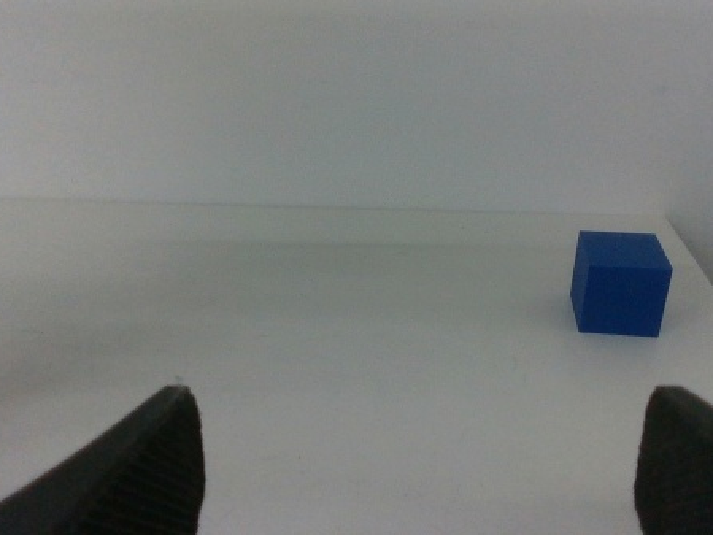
Question: Is the blue cube found on the right side of the jaws from the camera's view?
Answer: yes

Question: Please estimate how far the blue cube lies ahead of the gripper tips along its pointing axis.
Answer: About 12.6 inches along the axis.

